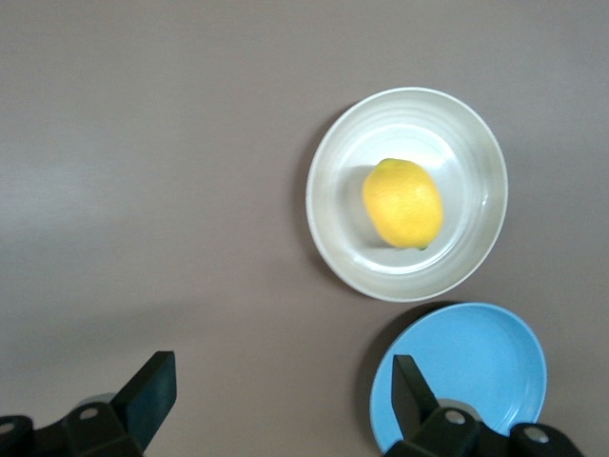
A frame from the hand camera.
Measured across, the lemon at (402, 200) comes to 5.9 cm.
The actual length of the lemon at (402, 200) is close to 8.5 cm.
The distance from the camera to the lemon at (402, 200) is 30.0 cm.
